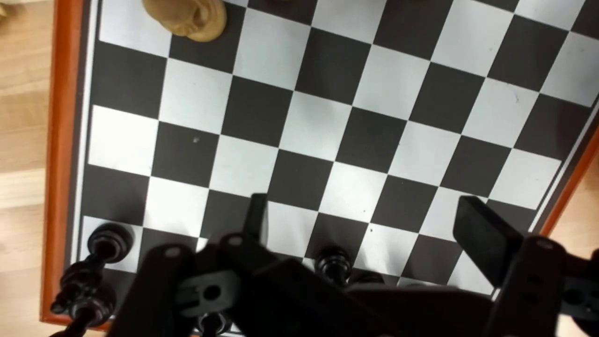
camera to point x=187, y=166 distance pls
23.4 cm

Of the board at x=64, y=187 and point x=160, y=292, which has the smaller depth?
Point x=160, y=292

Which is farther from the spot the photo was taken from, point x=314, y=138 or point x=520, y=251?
Point x=314, y=138

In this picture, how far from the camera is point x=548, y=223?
26.1 cm

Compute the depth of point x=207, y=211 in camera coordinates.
24.6 cm

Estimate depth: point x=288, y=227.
25.3 cm

